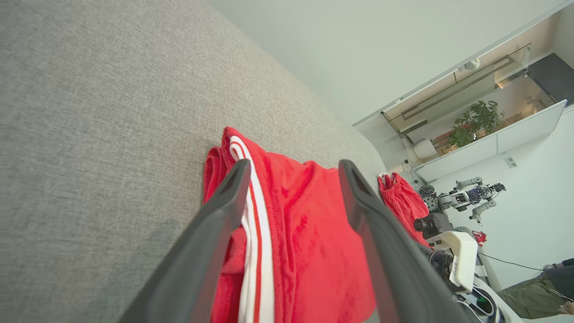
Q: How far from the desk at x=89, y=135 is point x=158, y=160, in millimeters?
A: 38 mm
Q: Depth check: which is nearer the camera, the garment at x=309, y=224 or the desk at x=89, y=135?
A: the desk
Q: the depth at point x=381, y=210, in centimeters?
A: 8 cm
